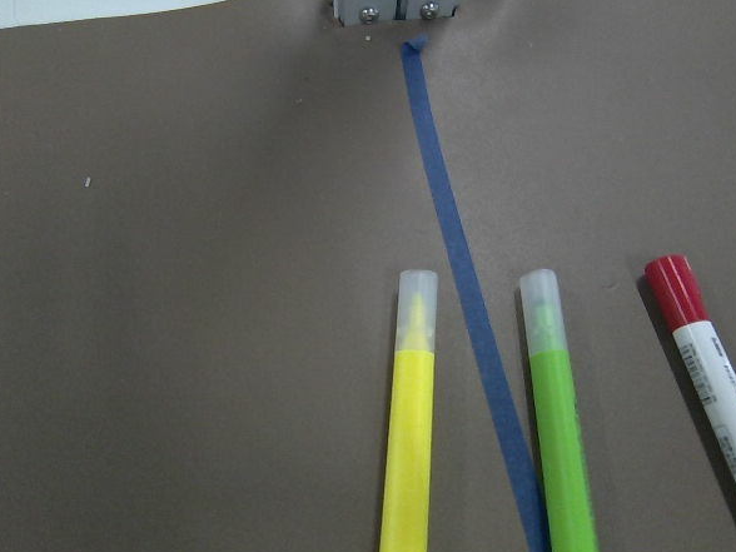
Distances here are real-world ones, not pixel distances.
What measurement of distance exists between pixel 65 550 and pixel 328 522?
92mm

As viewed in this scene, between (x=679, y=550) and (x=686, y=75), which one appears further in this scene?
(x=686, y=75)

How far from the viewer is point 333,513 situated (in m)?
0.210

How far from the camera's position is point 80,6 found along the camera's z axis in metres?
0.481

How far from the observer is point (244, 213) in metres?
0.268

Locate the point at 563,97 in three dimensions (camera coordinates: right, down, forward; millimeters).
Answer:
(103, -94, 306)

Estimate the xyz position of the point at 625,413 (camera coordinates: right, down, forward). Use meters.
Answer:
(0.103, 0.055, 0.230)

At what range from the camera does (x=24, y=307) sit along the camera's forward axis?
0.244 meters

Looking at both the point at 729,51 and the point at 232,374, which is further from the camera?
the point at 729,51

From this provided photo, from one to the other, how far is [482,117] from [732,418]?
0.177m

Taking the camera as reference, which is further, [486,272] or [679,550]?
[486,272]

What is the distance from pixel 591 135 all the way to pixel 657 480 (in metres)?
0.167

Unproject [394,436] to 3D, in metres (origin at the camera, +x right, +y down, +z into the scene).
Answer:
(0.010, 0.060, 0.217)

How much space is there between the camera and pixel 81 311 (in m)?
0.244

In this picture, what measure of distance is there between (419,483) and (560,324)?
0.088m

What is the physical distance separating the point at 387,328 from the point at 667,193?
0.154 m

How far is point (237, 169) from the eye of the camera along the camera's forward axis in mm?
279

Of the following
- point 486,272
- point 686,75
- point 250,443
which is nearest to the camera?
point 250,443

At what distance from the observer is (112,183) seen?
274 mm

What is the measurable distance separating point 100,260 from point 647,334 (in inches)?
9.38

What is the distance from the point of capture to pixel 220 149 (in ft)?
0.932

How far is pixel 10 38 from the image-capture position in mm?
315

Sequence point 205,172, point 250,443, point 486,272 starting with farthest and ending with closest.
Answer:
1. point 205,172
2. point 486,272
3. point 250,443
